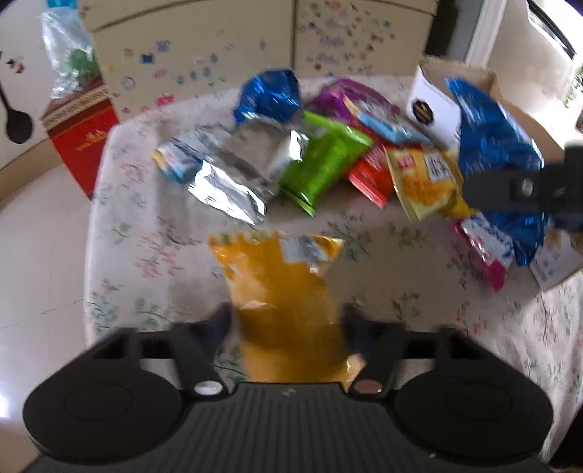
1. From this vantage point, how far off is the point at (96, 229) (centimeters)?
Approximately 20.5 centimeters
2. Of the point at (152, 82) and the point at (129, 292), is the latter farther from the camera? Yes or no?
No
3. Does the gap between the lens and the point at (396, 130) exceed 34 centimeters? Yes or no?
No
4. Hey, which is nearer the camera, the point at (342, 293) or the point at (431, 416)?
The point at (431, 416)
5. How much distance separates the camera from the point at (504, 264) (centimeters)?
Approximately 16.7 centimeters
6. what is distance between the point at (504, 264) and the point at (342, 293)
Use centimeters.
Approximately 14.0 centimeters
